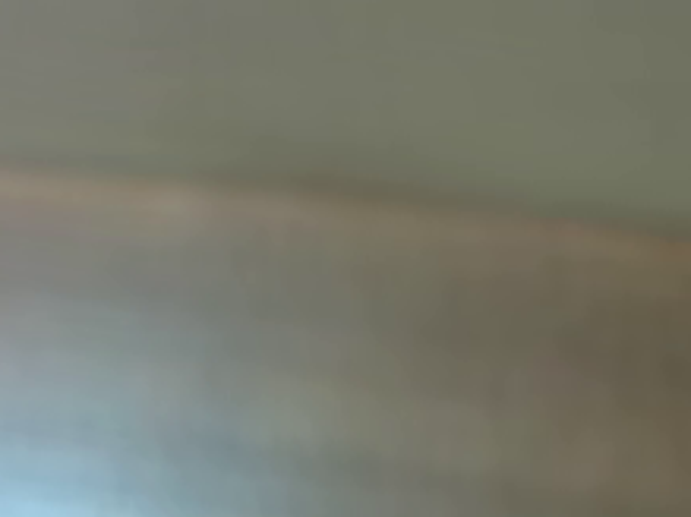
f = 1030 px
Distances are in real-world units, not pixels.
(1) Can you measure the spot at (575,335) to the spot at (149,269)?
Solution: Best guess: 28.6 cm.
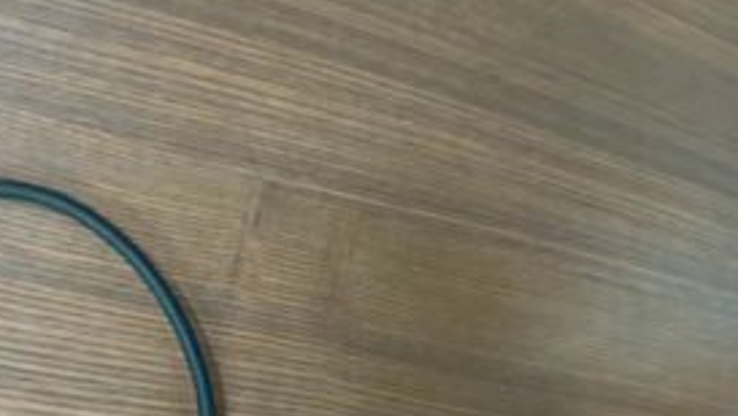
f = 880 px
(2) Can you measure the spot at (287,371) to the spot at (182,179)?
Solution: Best guess: 7.5 cm.
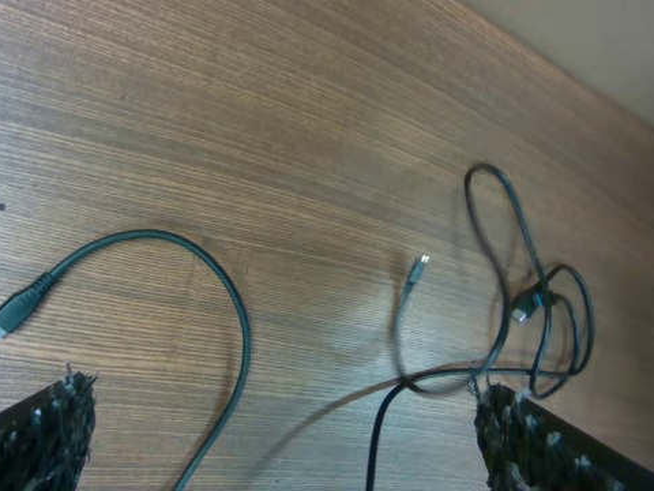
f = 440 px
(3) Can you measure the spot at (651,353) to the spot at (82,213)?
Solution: Best guess: 66.8 cm.
